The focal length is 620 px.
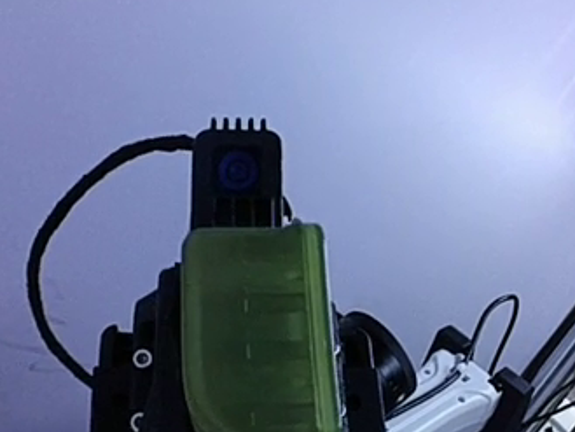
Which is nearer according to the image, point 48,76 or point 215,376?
point 215,376

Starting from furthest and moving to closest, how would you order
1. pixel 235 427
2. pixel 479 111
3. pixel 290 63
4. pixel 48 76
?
pixel 479 111 > pixel 290 63 > pixel 48 76 > pixel 235 427

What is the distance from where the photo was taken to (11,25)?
53.0cm

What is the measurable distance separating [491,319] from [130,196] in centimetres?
41.4

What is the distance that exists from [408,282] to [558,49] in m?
0.322

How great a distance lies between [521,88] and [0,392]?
0.643 meters

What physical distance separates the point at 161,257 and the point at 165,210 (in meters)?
0.045

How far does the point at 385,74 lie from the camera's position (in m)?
0.611

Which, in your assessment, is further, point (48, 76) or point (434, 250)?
point (434, 250)

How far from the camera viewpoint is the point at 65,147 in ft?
1.822

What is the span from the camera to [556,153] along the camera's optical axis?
2.178 feet

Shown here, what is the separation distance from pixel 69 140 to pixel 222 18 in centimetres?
18.5

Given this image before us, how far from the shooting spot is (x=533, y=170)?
659 mm

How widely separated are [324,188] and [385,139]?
8.1 cm

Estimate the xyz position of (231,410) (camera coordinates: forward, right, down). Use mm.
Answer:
(92, -9, 30)

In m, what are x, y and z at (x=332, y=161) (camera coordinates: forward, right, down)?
(0.611, 0.045, -0.054)

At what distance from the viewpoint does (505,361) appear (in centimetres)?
68.0

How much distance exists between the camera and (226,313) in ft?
0.320

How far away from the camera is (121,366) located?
0.209m

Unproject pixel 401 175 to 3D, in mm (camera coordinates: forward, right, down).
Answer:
(627, 116, -41)

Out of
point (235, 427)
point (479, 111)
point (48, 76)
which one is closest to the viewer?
point (235, 427)

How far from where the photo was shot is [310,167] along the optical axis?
0.606 meters

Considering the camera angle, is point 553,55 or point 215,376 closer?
point 215,376
